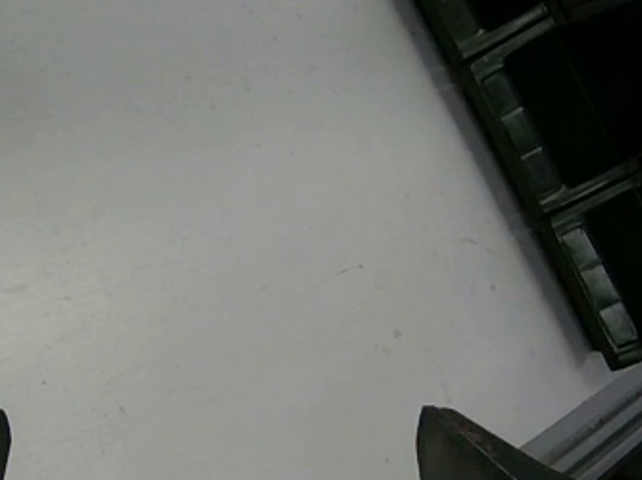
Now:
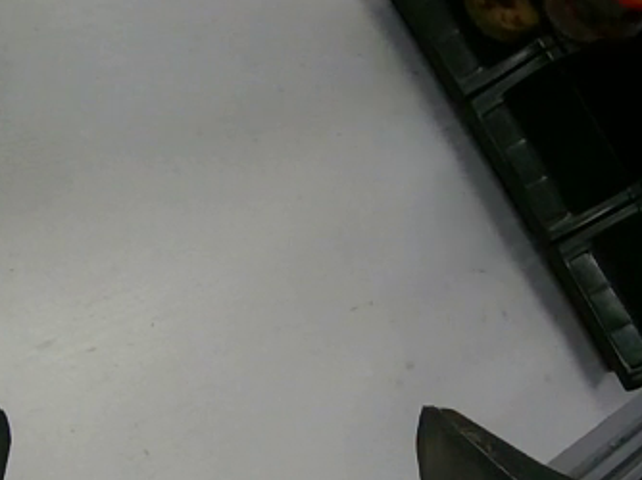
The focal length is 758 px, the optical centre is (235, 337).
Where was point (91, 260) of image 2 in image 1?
[70, 202]
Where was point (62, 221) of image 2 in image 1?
[40, 159]
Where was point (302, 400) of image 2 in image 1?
[287, 363]
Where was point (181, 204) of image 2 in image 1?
[168, 150]
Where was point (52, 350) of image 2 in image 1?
[25, 295]
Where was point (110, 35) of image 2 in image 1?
out of view
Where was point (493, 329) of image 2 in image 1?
[481, 301]
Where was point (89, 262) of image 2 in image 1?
[68, 204]
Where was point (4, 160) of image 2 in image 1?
out of view
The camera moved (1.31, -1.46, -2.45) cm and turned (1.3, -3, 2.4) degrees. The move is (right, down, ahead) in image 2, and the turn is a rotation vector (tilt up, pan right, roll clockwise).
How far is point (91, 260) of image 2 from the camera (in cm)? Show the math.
Match in image 1: (70, 202)
Lens distortion: small
With the camera's turn undone = (70, 202) rotated by (-1.3, 3, -2.4) degrees = (107, 227)
Disparity in y = 227 - 260 = -33 px
Pixels from centre = 227 - 337 = -110 px
Depth = (focal length · move down - pixels from centre · move ahead) / disparity = (758 · (-1.46) - (-110) · (-2.45)) / (-33) = (-1106.68 - 269.5) / (-33) = -1376.18 / (-33) = 41.7 cm
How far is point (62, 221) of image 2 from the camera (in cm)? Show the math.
Match in image 1: (40, 159)
Lens distortion: small
With the camera's turn undone = (40, 159) rotated by (-1.3, 3, -2.4) degrees = (76, 186)
Disparity in y = 186 - 221 = -35 px
Pixels from centre = 186 - 337 = -151 px
Depth = (focal length · move down - pixels from centre · move ahead) / disparity = (758 · (-1.46) - (-151) · (-2.45)) / (-35) = (-1106.68 - 369.95) / (-35) = -1476.63 / (-35) = 42.2 cm
